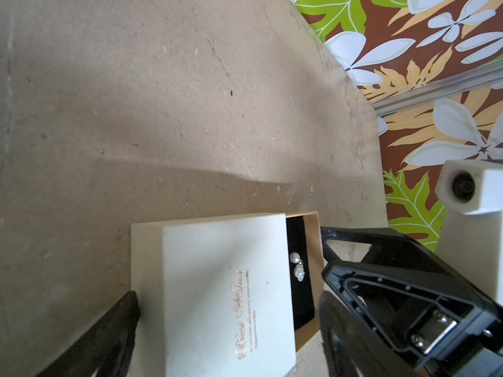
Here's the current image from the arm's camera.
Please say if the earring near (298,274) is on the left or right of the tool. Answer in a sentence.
With respect to the fingers, the earring near (298,274) is located on the right.

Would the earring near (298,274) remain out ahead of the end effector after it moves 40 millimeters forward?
Yes.

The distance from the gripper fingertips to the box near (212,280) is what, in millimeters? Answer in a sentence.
The straight-line distance between the gripper tips and the box near (212,280) is 15 millimeters.

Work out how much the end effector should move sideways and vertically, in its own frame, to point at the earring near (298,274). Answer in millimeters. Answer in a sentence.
The sideways and vertical offset from the gripper's axis to the earring near (298,274) is 54 millimeters to the right and 51 millimeters down.

